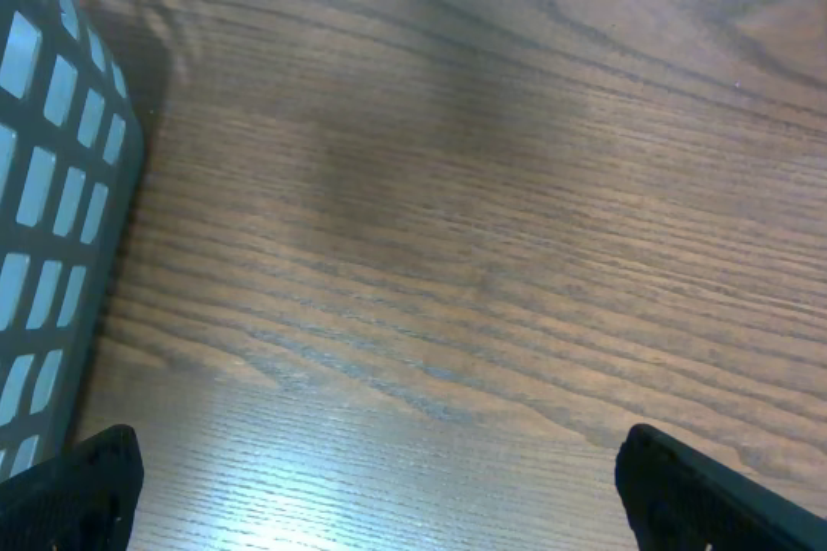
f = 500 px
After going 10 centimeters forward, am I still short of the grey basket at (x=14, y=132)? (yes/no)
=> no
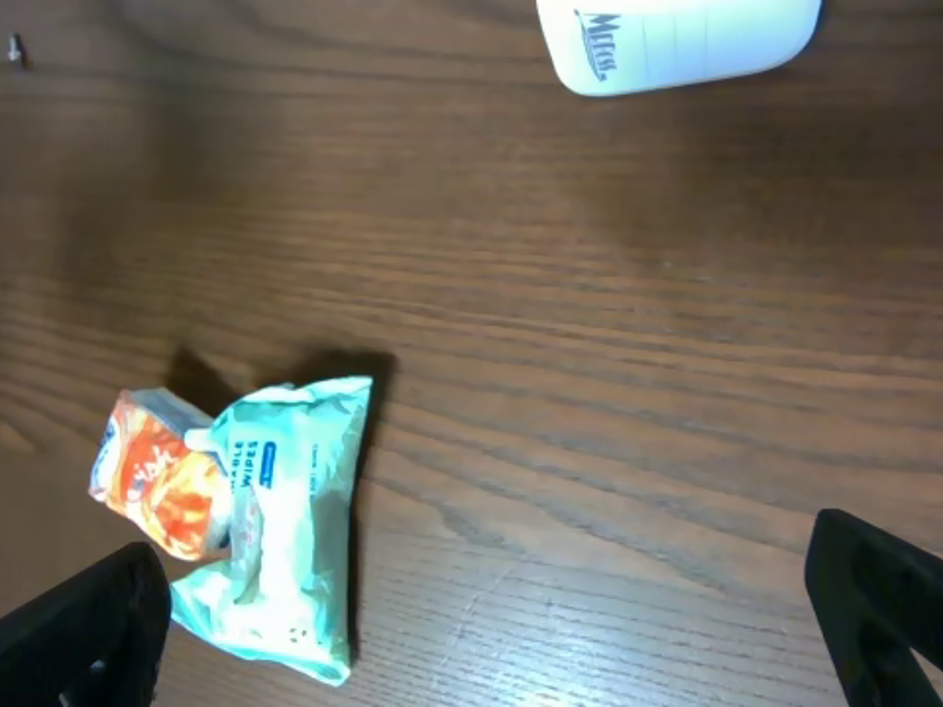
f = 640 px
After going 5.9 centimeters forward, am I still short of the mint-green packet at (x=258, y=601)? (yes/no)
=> yes
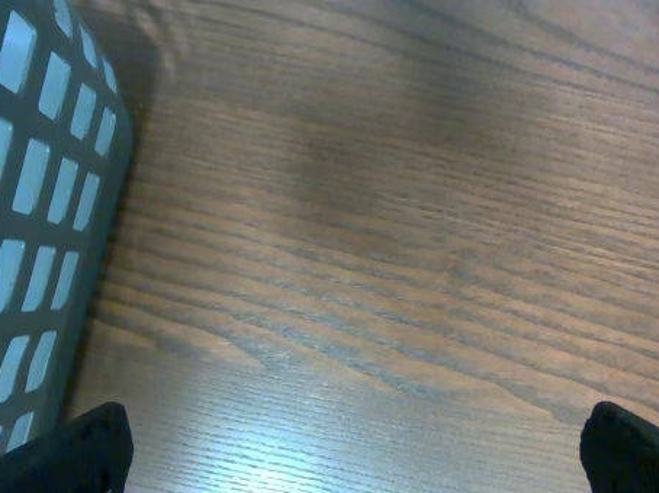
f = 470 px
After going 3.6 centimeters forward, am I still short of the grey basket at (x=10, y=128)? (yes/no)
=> yes
